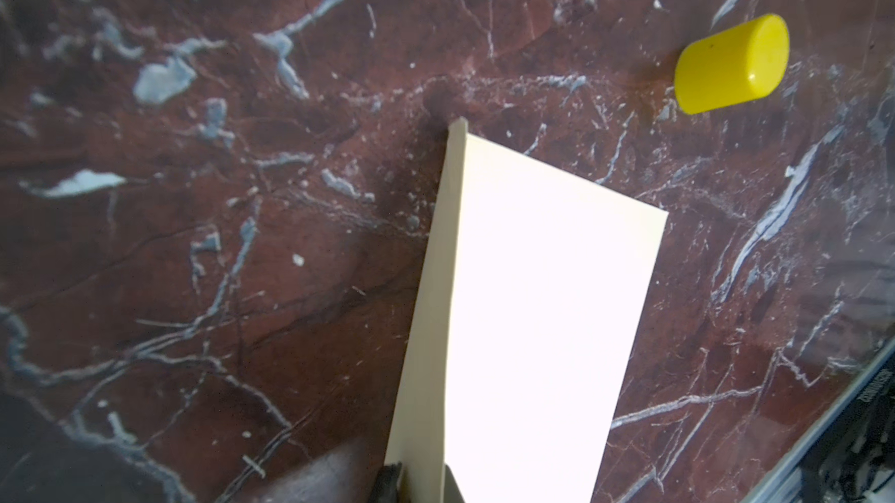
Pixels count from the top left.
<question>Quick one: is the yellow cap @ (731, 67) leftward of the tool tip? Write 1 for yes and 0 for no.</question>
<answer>0</answer>
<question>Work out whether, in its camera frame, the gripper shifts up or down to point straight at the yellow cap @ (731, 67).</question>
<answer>Up</answer>
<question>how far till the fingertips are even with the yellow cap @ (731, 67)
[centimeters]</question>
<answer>8.2 cm</answer>
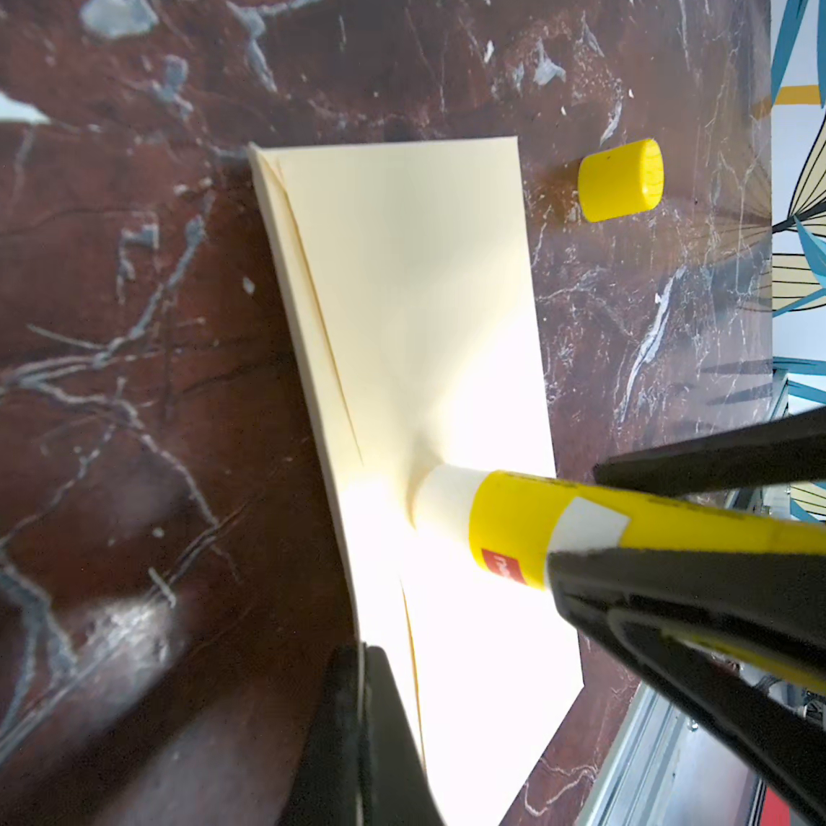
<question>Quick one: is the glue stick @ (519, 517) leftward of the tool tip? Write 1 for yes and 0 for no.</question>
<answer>0</answer>
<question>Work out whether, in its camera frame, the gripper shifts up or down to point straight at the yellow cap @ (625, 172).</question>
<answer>Up</answer>
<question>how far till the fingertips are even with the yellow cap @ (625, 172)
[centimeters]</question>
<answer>14.2 cm</answer>
